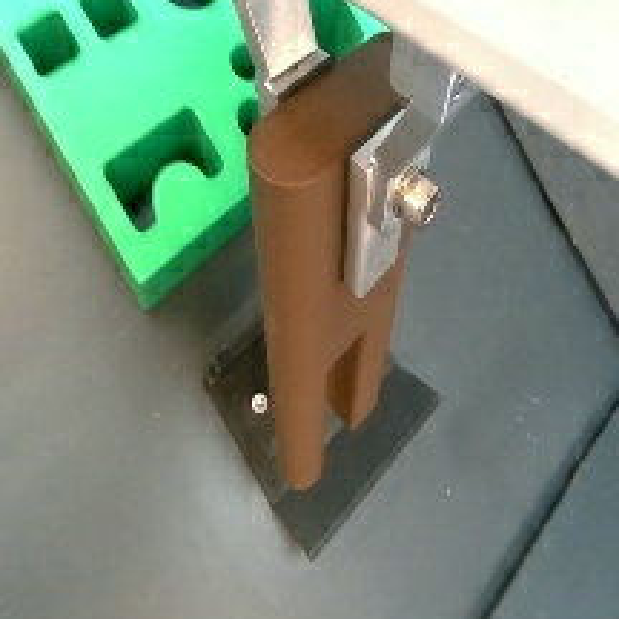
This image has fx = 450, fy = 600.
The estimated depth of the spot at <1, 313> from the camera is 27.2 centimeters.
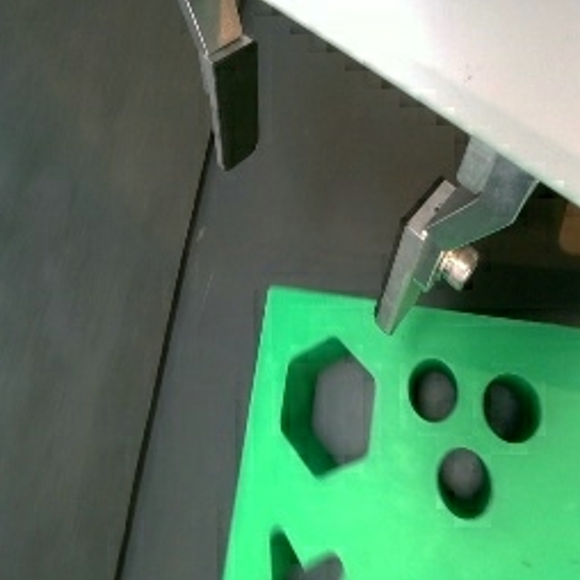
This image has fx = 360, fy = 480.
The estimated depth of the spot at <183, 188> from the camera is 30.2 centimeters.
